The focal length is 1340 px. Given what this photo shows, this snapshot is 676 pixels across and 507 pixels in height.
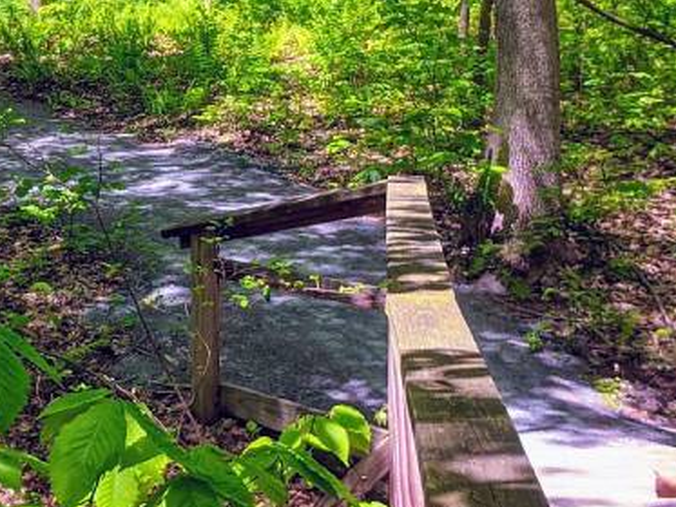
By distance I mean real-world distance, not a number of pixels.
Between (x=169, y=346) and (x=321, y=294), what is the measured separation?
149cm

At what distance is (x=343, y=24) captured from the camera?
16.7 meters

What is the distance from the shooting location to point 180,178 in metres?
12.2

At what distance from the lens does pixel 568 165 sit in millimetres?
11695

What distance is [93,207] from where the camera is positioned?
10064mm

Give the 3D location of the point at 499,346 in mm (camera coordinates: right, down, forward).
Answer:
(981, 589, 8525)

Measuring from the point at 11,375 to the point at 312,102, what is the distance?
12.6 metres

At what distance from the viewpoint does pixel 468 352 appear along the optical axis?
3.16 m

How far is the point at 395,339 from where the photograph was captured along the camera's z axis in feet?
11.8

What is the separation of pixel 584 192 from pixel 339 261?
223cm

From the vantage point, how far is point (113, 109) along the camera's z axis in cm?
1547

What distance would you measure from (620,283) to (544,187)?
89 centimetres

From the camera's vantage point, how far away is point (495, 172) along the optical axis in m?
9.92

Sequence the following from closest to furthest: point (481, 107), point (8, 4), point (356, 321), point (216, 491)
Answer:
point (216, 491)
point (356, 321)
point (481, 107)
point (8, 4)

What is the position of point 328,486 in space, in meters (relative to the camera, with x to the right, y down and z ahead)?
(-0.02, 0.48, 2.74)

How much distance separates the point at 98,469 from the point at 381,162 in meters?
10.2

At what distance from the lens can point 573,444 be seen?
22.3ft

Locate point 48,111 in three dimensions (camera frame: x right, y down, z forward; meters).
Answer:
(-3.39, -1.67, 15.48)

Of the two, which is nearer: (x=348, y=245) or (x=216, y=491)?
(x=216, y=491)

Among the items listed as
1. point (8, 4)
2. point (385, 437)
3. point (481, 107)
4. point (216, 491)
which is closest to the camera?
point (216, 491)

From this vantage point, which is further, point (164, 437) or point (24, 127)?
point (24, 127)

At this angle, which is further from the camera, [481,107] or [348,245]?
[481,107]

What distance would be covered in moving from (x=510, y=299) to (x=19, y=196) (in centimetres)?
388
